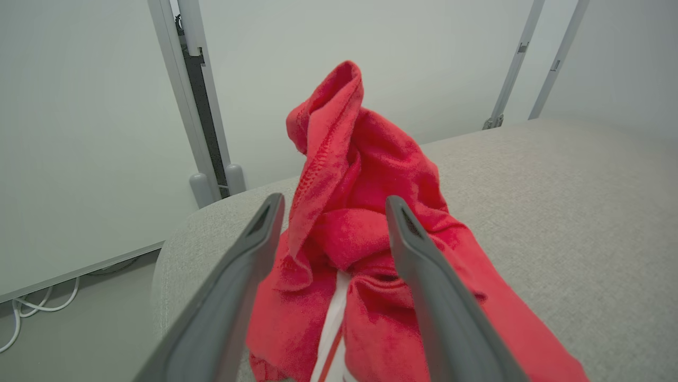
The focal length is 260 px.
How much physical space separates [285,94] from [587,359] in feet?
2.079

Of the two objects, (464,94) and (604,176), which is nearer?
(604,176)

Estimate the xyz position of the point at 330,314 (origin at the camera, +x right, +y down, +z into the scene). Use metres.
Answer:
(-0.003, 0.071, 0.147)

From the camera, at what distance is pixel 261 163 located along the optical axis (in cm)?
67.8

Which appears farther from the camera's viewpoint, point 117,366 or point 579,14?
point 579,14

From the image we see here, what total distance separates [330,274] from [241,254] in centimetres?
8.8

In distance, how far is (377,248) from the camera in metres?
0.135

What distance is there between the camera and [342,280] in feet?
0.498

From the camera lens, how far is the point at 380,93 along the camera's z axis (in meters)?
0.734

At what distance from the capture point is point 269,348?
0.145 metres

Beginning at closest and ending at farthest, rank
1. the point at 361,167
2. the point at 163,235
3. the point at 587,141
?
1. the point at 361,167
2. the point at 587,141
3. the point at 163,235

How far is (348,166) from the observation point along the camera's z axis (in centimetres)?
14.4

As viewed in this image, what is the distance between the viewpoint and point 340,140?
0.127 m

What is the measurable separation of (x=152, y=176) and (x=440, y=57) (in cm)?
82.7

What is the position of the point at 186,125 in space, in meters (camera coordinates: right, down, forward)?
(-0.314, -0.133, 0.534)

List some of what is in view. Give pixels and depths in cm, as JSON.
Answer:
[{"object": "seat", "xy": [556, 185], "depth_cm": 38.0}, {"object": "clothing", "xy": [365, 175], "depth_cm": 15.3}]

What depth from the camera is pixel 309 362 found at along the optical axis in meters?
0.140

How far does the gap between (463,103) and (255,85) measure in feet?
2.468
